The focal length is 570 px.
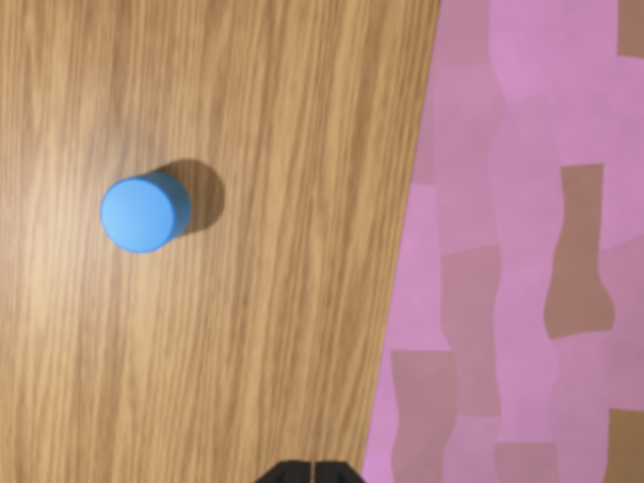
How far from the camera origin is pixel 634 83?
0.995 ft

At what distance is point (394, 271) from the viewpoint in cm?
33.2

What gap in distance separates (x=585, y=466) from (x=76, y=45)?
38.6 centimetres

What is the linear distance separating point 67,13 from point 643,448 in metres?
0.42

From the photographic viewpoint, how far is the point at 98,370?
0.36 meters

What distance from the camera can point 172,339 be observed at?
0.35m

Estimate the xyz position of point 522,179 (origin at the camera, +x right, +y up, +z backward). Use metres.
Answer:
(0.111, 0.034, -0.317)

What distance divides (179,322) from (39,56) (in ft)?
0.56

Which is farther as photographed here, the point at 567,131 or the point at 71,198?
the point at 71,198

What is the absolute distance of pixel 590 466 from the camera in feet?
1.15

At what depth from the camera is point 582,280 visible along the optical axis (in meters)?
0.33

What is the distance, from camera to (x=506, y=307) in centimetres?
33.3

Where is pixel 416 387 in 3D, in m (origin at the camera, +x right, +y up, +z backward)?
(0.057, -0.088, -0.347)

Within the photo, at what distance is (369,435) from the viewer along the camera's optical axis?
0.36 meters

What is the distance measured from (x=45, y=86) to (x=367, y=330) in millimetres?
230

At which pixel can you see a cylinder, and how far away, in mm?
(146, 211), 301 mm
